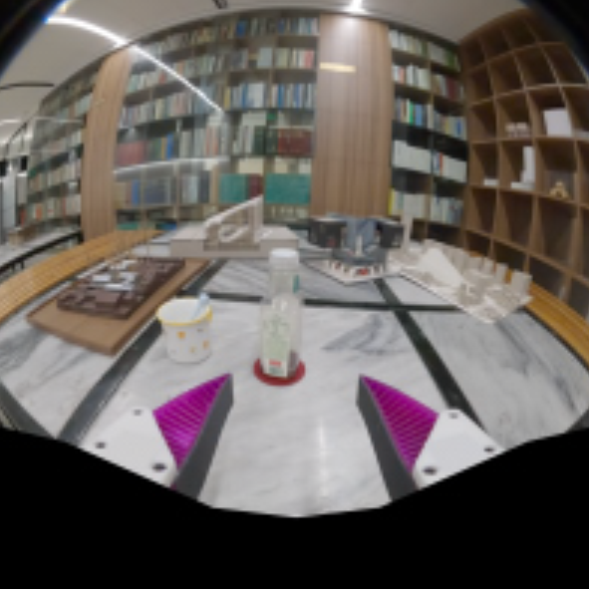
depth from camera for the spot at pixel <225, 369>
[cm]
approx. 43.2 cm
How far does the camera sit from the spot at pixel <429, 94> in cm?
approx. 179.5 cm
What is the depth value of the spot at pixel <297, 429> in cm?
approx. 32.6 cm
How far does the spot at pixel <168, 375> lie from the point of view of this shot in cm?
approx. 39.6 cm
